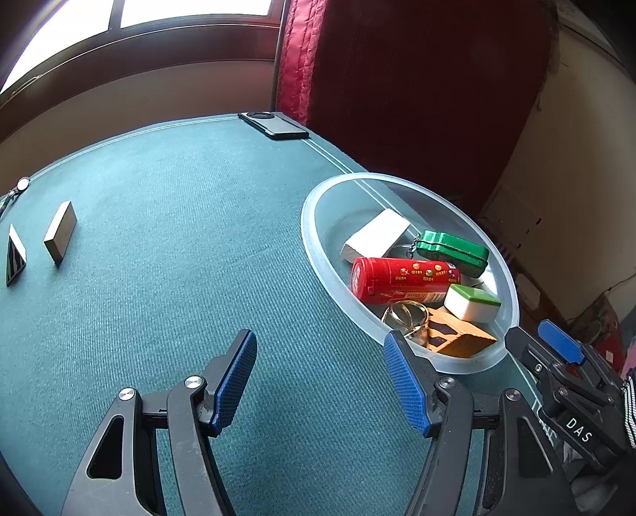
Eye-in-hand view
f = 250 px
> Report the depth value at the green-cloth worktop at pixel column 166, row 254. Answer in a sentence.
The green-cloth worktop at pixel column 166, row 254 sits about 16.9 centimetres away.
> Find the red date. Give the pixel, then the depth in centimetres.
The camera can't see the red date from here.
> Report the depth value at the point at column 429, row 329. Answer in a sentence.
I'd estimate 15.5 centimetres.
